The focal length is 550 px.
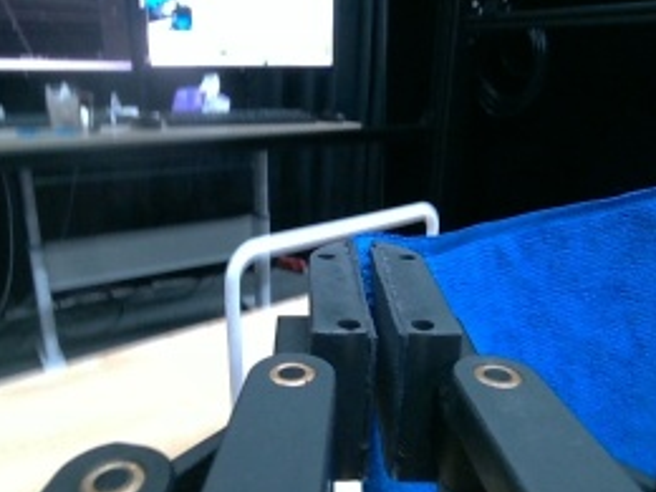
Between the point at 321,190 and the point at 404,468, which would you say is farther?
the point at 321,190

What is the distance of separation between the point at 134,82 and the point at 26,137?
1.722 feet

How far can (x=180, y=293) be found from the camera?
220.1 centimetres

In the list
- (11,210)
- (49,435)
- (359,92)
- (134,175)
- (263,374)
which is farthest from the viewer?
(359,92)

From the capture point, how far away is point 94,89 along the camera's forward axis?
1553mm

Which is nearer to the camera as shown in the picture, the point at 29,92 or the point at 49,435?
the point at 49,435

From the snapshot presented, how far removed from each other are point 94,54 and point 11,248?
2.473 ft

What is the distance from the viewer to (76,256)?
5.425 feet

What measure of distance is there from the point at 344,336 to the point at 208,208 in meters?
2.203

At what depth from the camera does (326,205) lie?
241.6cm

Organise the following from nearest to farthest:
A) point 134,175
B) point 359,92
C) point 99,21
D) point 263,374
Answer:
point 263,374 < point 99,21 < point 134,175 < point 359,92

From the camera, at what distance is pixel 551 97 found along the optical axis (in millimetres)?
1480

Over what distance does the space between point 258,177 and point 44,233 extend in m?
0.757

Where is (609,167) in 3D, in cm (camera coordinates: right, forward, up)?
(70.8, 140.7, 19.7)

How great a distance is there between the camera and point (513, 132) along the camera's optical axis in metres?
1.599

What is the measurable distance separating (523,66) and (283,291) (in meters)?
1.271

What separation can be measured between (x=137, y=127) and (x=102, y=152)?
0.930 feet

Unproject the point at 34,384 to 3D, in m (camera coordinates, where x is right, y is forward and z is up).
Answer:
(-0.266, 0.481, -0.126)

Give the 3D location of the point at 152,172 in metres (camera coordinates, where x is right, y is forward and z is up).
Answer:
(-0.662, 2.046, 0.276)

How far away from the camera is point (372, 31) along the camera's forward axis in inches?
88.52

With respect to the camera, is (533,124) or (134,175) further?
(134,175)

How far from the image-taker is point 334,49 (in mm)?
1876

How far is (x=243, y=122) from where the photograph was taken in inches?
59.64
